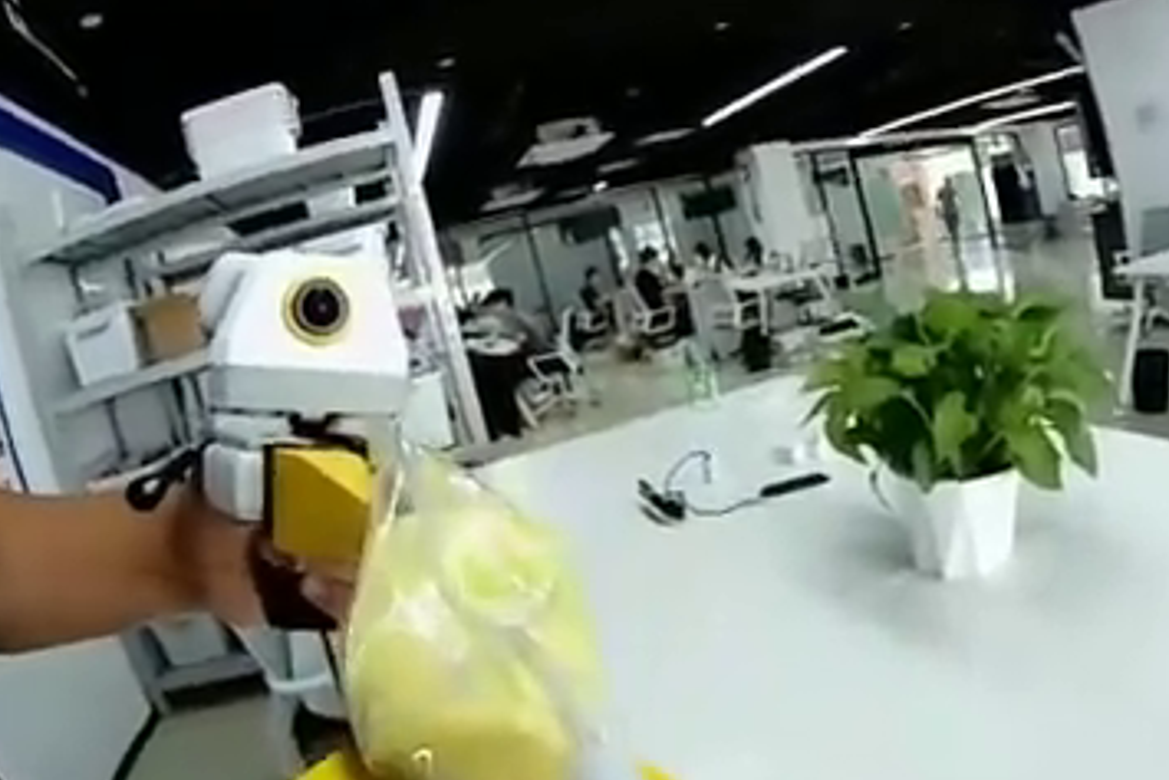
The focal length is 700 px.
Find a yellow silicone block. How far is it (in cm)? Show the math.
Location: (321, 485)
Opposite edges: (321, 449), (321, 561)
Size in the image = 561 - 449 = 112 px
Real size ≈ 2.7 cm
Distance = focal length * real size / size in the image = 700 * 2.7 / 112 = 16.9 cm
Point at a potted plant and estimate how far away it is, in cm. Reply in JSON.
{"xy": [969, 393], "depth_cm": 56.7}
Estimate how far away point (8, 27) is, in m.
1.952
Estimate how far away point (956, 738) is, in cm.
42.8
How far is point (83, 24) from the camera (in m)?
2.245
